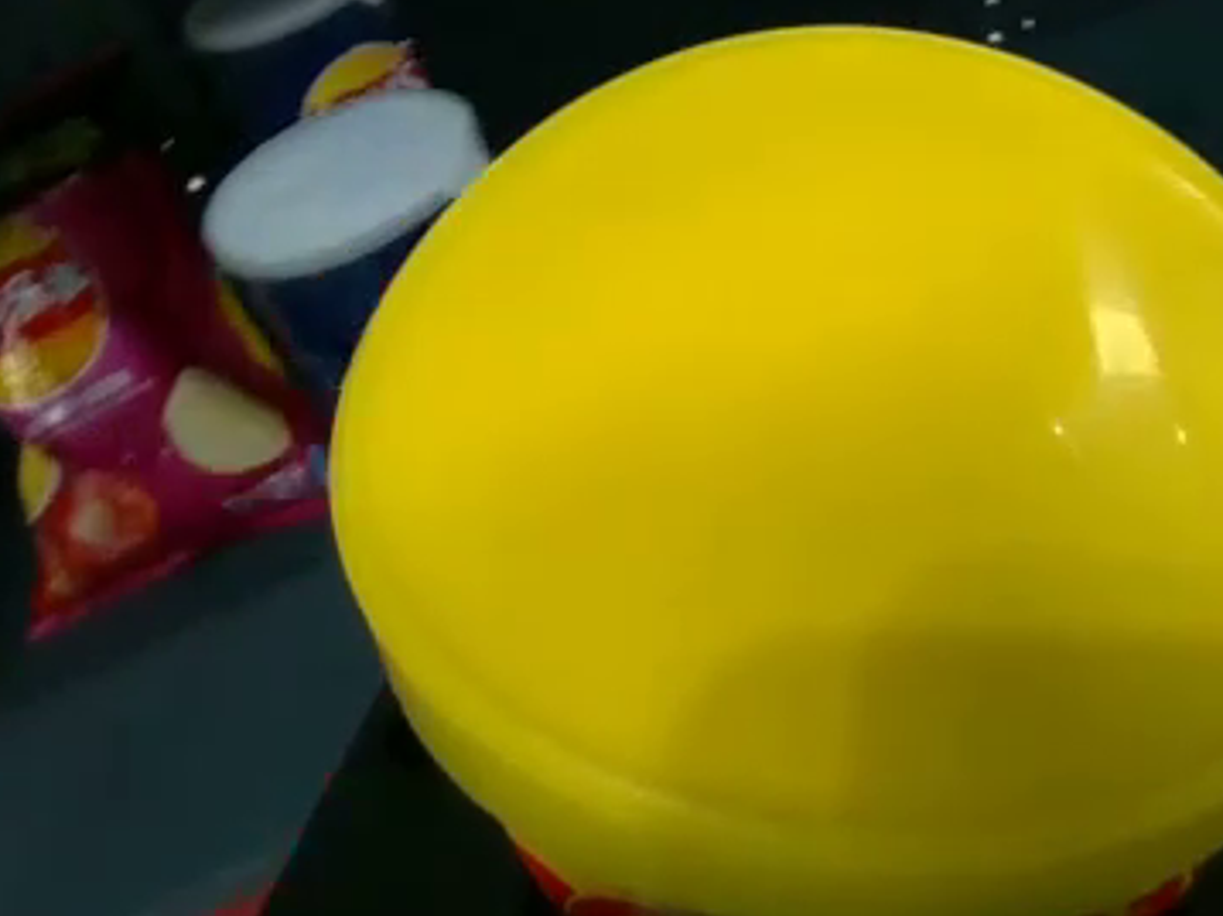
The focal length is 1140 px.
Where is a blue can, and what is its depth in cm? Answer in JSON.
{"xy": [302, 42], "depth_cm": 39.1}
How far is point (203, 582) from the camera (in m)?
0.507
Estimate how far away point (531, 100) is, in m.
0.563
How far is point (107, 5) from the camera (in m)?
0.484
